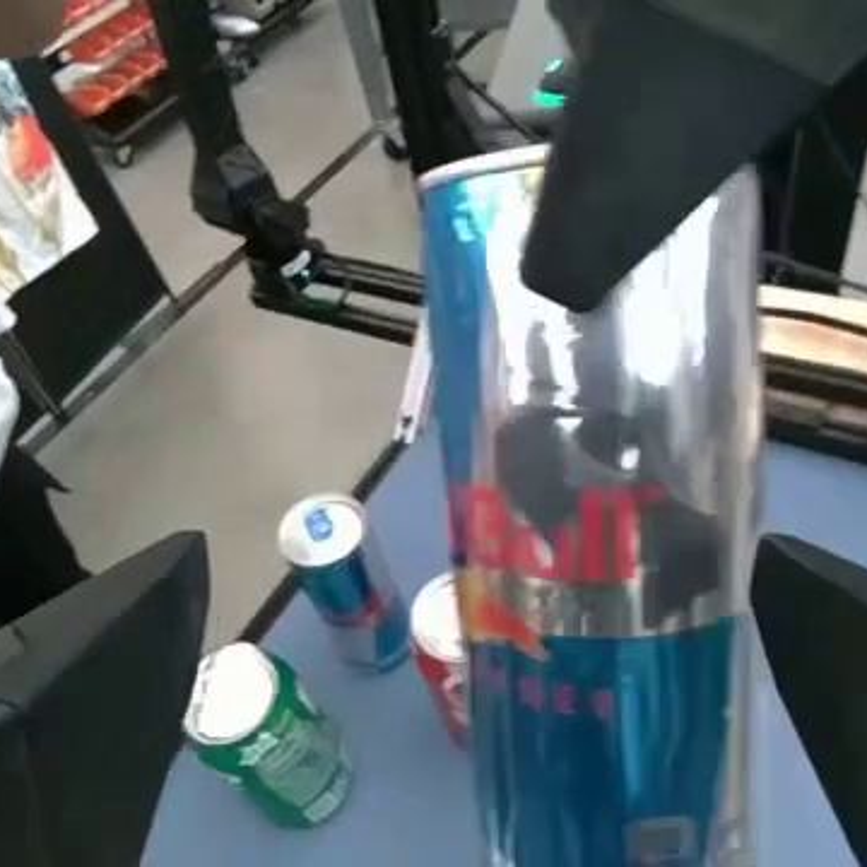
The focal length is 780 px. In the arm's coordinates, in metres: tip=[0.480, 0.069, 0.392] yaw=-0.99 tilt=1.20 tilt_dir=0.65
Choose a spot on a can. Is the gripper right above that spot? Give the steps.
Can: pixel (605, 504)
Spot straight below the gripper: (509, 661)
Offset right in the picture ≈ 0.018 m
Offset up in the picture ≈ 0.012 m
Picture right, in the arm's axes = (cos(yaw), sin(yaw)) = (cos(-0.99), sin(-0.99)) = (0.549, -0.836)
Picture up, in the arm's axes = (-sin(yaw), cos(yaw)) = (0.836, 0.549)
Move = offset right × picture right + offset up × picture up = 0.018 × (0.549, -0.836) + 0.012 × (0.836, 0.549) = (0.020, -0.008) m
Goal = tip + move = (0.480, 0.069) + (0.020, -0.008) = (0.500, 0.061) m
Distance to move = √(0.020² + (-0.008)²) = 0.022 m
Lined up (within 0.02 m)? 0.022 ≥ 0.02, so no
